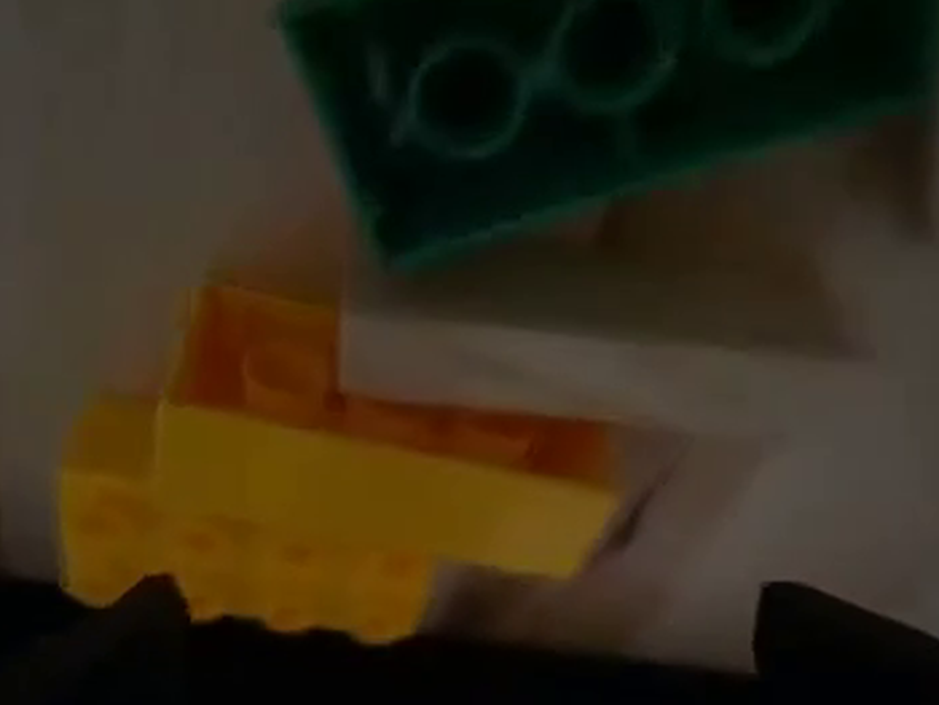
Input: From the camera's view, does putting your hand on the left side of the yellow brick at (x=355, y=505) and pushing move the yellow brick at (x=355, y=505) toward the green brick at (x=621, y=92)?
Output: yes
Input: To get the green brick at (x=621, y=92) out of the picture by the longest sideways route, do I slide it left or right?
Output: left
